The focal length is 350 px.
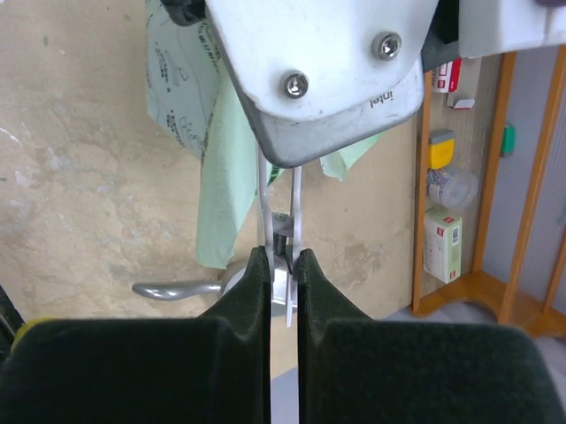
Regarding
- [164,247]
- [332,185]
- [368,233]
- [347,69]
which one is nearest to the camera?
[347,69]

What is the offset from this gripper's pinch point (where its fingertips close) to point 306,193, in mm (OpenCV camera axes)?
(24, -46, 299)

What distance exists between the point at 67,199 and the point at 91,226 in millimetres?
34

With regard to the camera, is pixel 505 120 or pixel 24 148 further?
pixel 505 120

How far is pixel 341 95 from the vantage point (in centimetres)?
7.4

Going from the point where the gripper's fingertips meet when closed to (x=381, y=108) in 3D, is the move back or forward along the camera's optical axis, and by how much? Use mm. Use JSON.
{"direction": "back", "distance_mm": 70}

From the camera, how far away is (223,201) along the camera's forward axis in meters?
0.178

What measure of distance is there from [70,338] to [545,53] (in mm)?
644

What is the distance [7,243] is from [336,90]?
1.190ft

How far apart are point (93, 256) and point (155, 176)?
0.341 ft

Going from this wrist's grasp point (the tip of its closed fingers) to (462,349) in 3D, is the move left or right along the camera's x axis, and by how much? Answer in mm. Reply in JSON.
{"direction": "right", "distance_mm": 18}

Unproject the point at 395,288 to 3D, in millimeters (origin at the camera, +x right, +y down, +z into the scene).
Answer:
(188, 126, 610)

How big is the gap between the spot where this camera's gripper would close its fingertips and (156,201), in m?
0.256

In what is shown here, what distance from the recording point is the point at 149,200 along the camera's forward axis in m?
0.359

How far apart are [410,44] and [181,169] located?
0.324 metres

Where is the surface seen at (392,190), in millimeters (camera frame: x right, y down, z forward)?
(154, -39, 520)

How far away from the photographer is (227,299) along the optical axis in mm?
90

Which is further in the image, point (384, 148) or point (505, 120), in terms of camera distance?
point (505, 120)

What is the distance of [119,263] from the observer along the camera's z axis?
36.8 cm

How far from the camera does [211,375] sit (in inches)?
1.33

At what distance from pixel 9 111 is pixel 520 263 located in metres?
0.600

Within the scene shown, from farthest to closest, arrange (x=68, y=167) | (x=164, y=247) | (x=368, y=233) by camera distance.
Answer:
(x=368, y=233) > (x=164, y=247) > (x=68, y=167)

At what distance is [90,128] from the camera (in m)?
0.312

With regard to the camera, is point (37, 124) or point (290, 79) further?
point (37, 124)

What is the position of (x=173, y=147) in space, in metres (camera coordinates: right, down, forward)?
(-0.117, -0.071, 0.352)

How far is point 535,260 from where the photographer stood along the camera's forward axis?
0.584m

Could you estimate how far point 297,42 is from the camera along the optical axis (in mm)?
69
